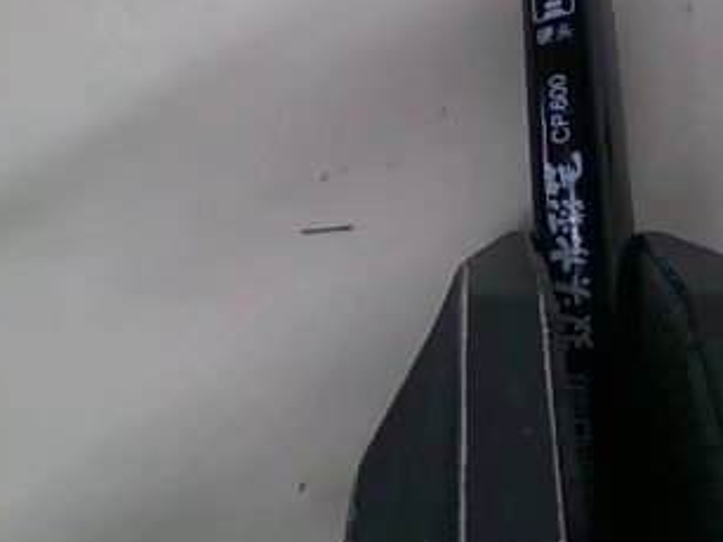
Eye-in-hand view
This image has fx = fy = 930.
Query: Along the viewing direction, how far away is the black marker at column 566, row 102 in centimeters? No need to be exact.
Result: Depth: 9 cm.
Query: What's the range from the camera to the surface at column 264, row 352 in centimeters? No need to be exact.
Result: It's roughly 11 cm from the lens.
Query: Need depth of the surface at column 248, row 404 from the camera. (in centimeters) No need to be exact.
Result: Around 11 cm.
Query: I want to know how far the surface at column 443, row 86 is from the camera. (in centimeters) No need to be exact.
Result: Approximately 11 cm.
Query: How far is the surface at column 377, row 43 from where the picture was taken in centimeters? No need to be exact.
Result: Close to 12 cm.
Query: For this image, is the surface at column 639, row 121 less than 5.5 cm away from the camera?
Result: No
Query: How far is the surface at column 95, row 243 from where the picture was taken in centimeters? No need to be exact.
Result: That's 12 cm.
